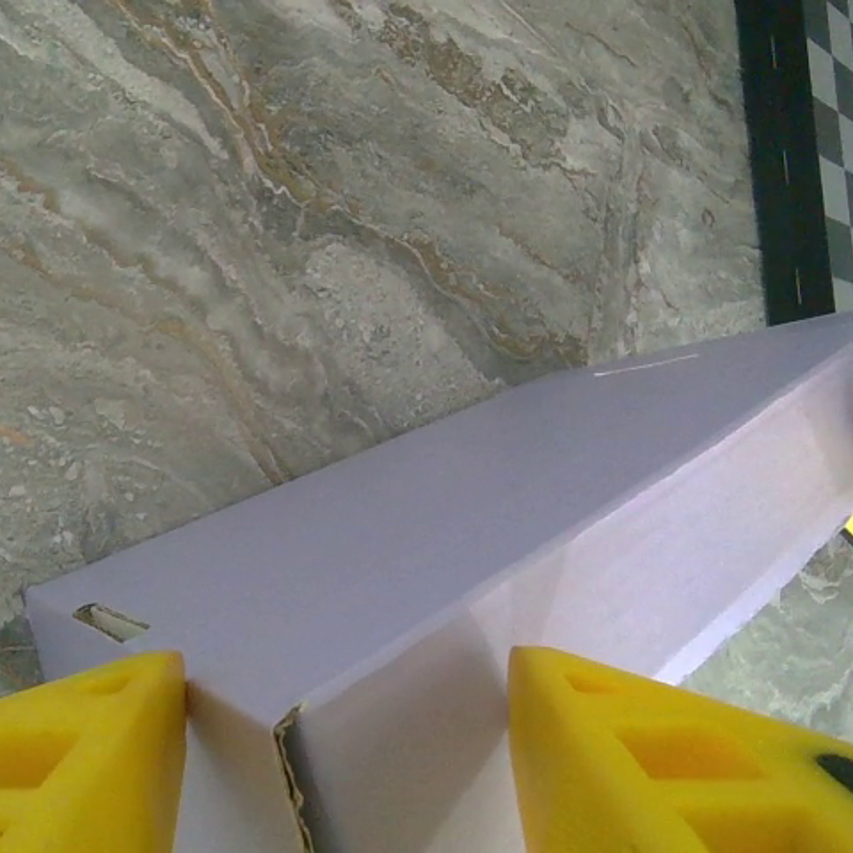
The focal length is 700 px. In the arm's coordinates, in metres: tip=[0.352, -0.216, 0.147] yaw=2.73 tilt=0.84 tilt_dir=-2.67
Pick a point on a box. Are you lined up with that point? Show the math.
Box: at (612, 514)
Spot straight below the gripper: (343, 689)
Gap right in the image ≈ 0.045 m
Gap up in the image ≈ 0.024 m
Image right, in the arm's axes = (cos(yaw), sin(yaw)) = (cos(2.73), sin(2.73)) = (-0.916, 0.400)
Image up, in the arm's axes = (-sin(yaw), cos(yaw)) = (-0.400, -0.916)
Move = gap right × image right + gap up × image up = 0.045 × (-0.916, 0.400) + 0.024 × (-0.400, -0.916) = (-0.051, -0.004) m
New position = tip + move = (0.352, -0.216) + (-0.051, -0.004) = (0.301, -0.220) m
Length of the move = √((-0.051)² + (-0.004)²) = 0.051 m
Lined up (within 0.02 m)? 0.051 ≥ 0.02, so no
